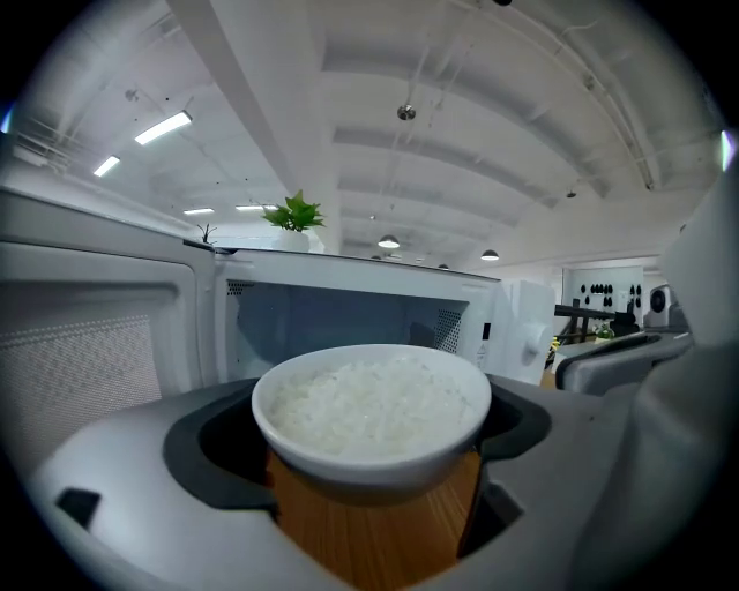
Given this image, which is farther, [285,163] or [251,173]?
[251,173]

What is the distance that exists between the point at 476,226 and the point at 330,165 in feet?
13.819

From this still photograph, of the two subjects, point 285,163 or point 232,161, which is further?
point 232,161

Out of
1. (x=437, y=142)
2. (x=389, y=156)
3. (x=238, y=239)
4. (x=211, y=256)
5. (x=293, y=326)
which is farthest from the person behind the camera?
(x=238, y=239)

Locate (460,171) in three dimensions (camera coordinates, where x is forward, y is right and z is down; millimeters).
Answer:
(2817, 1786, -2498)

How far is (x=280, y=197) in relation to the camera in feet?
11.595

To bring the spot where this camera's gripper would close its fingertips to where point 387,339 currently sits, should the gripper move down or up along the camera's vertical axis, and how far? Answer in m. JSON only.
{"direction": "down", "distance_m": 0.057}

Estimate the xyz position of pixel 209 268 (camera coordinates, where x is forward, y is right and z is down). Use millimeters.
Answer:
(128, -151, -26)

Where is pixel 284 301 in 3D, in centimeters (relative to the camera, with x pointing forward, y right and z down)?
(36.8, -19.3, 1.3)

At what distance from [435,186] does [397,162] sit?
1.072 m

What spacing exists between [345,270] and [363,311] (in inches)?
10.25

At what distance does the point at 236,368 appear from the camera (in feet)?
0.572

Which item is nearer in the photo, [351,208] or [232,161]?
[232,161]

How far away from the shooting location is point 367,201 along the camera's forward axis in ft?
13.325

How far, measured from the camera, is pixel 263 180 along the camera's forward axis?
9.802ft

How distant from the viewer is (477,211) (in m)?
3.912

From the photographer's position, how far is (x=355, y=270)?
16.8 centimetres

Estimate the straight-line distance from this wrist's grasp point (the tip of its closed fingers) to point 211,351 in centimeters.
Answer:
17.2

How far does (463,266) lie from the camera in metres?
5.551

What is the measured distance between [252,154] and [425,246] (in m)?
5.305

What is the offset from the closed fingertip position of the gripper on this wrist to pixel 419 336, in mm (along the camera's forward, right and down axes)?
(216, 87, 25)

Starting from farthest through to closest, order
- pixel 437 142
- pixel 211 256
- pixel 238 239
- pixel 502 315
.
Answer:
pixel 238 239 > pixel 437 142 > pixel 502 315 > pixel 211 256

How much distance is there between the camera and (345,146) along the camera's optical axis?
253.7 centimetres

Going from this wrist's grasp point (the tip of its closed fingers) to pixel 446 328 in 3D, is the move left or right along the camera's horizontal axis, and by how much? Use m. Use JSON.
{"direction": "right", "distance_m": 0.102}

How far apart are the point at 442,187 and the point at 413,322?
4.203m

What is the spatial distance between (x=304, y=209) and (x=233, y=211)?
5275 millimetres

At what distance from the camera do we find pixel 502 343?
18.1cm
